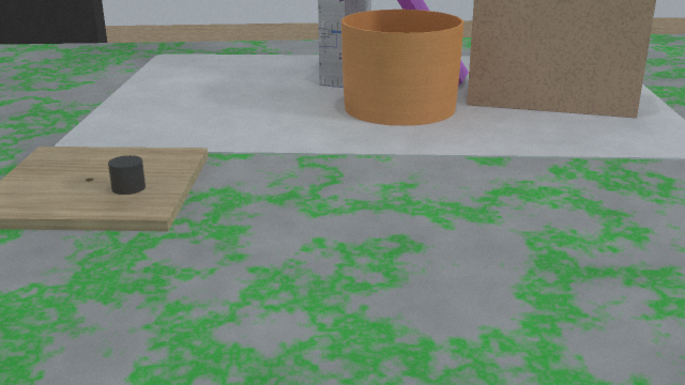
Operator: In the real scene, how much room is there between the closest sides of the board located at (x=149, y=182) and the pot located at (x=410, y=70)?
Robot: 16.6 cm.
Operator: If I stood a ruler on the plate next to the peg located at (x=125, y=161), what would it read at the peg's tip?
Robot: 2.2 cm.
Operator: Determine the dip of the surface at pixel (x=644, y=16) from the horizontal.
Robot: 90°.
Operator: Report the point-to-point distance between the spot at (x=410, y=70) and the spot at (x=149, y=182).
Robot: 26.9 cm.
